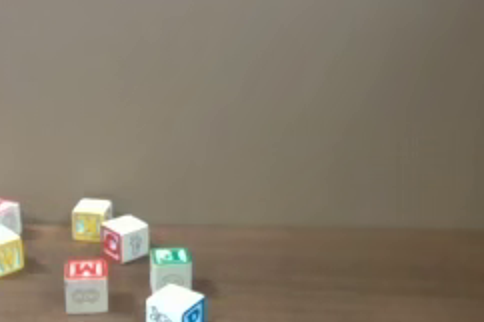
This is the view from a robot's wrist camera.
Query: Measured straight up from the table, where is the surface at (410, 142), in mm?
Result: 88 millimetres
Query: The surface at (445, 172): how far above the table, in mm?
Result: 59 millimetres
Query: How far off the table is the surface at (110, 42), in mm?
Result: 171 millimetres
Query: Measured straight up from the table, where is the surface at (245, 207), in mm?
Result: 18 millimetres
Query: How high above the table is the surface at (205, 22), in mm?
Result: 191 millimetres
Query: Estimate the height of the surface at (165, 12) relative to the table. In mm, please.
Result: 198 millimetres
